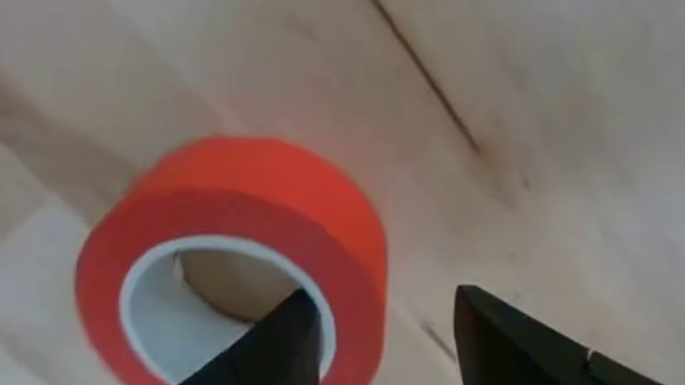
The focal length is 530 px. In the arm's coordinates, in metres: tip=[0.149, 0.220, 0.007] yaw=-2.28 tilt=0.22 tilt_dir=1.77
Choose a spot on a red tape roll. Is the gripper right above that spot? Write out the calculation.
Red tape roll: pixel (284, 211)
Where the gripper would land: (404, 261)
Offset right in the image: about -0.021 m
Offset up in the image: about 0.025 m
Image right, in the arm's axes = (cos(yaw), sin(yaw)) = (cos(-2.28), sin(-2.28)) = (-0.651, -0.759)
Image up, in the arm's axes = (-sin(yaw), cos(yaw)) = (0.759, -0.651)
Move = offset right * image right + offset up * image up = -0.021 * (-0.651, -0.759) + 0.025 * (0.759, -0.651) = (0.033, 0.000) m
Goal = tip + move = (0.149, 0.220) + (0.033, 0.000) = (0.182, 0.220) m
Length of the move = sqrt(0.033^2 + 0.000^2) = 0.033 m
Lined up (within 0.02 m)? 0.033 >= 0.02, so no
